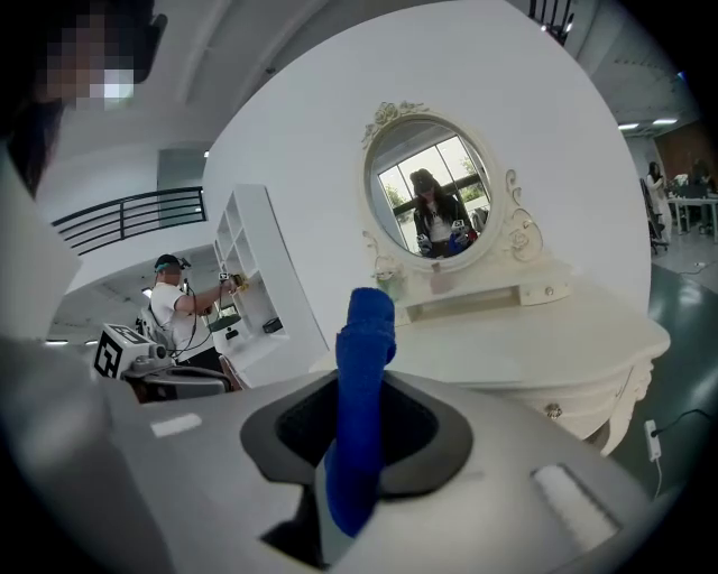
**From the viewpoint of this shot, is the cloth @ (362, 360) under 45 mm away?
[1] No
[2] Yes**
1

**camera to point (365, 155) distance pls
[1] 309 mm
[2] 593 mm**
2

**Depth comparison between point (364, 156) and point (235, 215): which is farther?
[1] point (364, 156)
[2] point (235, 215)**
2

**From the camera's viewpoint, is point (350, 270) closer in than point (485, 266)?
[1] No
[2] Yes**
1

**Need to know if point (505, 309) is further from the camera than point (321, 137).
[1] No
[2] Yes**
1

**Please determine how far apart point (485, 266) and the cloth @ (362, 360) are.
[1] 632 mm
[2] 1750 mm
[3] 1246 mm
[4] 888 mm**
1

**What's the 3D distance point (365, 155) to point (235, 215)?
[1] 1140 mm
[2] 2023 mm
[3] 3588 mm
[4] 643 mm**
1

